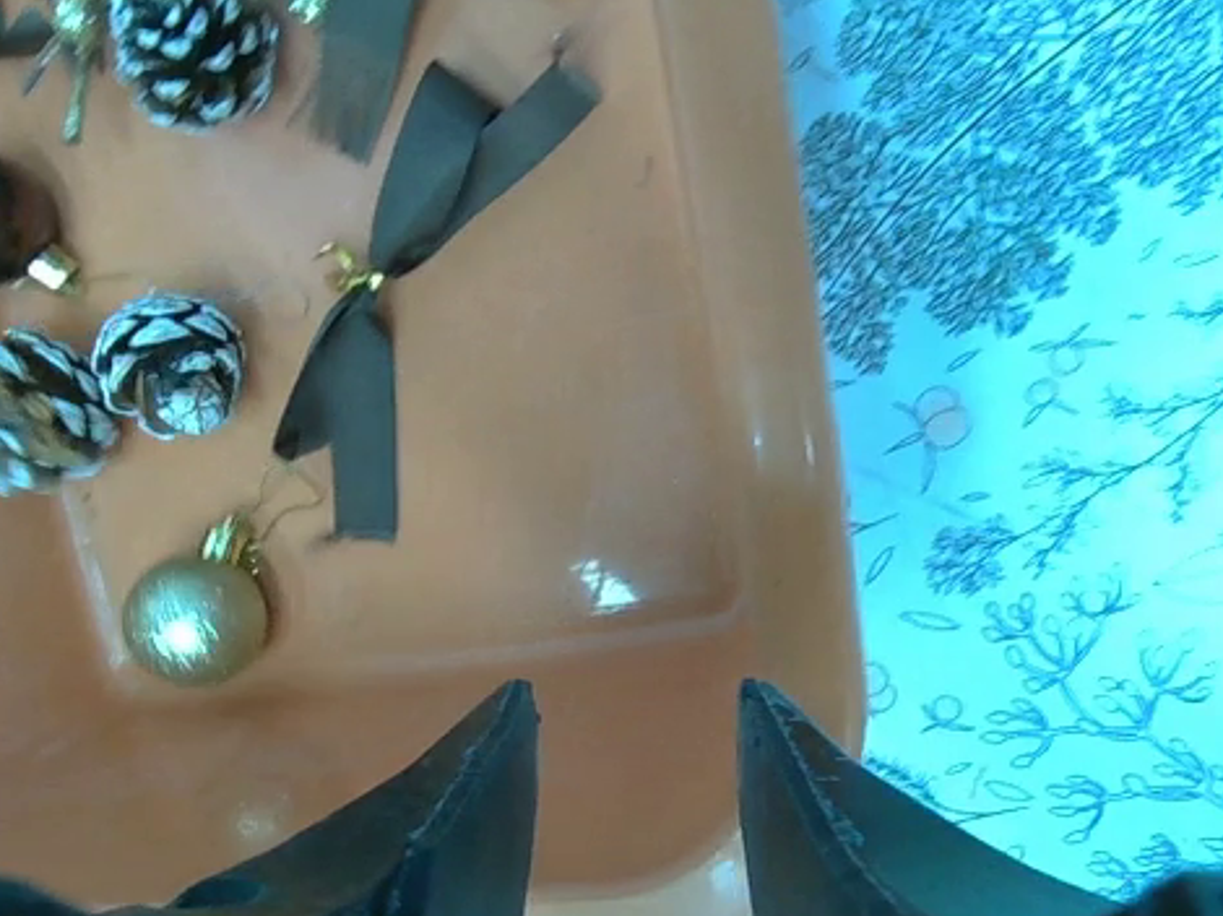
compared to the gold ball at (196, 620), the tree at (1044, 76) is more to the right in this shot.
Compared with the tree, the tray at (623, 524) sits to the left in the photo.
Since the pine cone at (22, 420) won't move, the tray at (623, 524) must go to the left in the image to meet it.
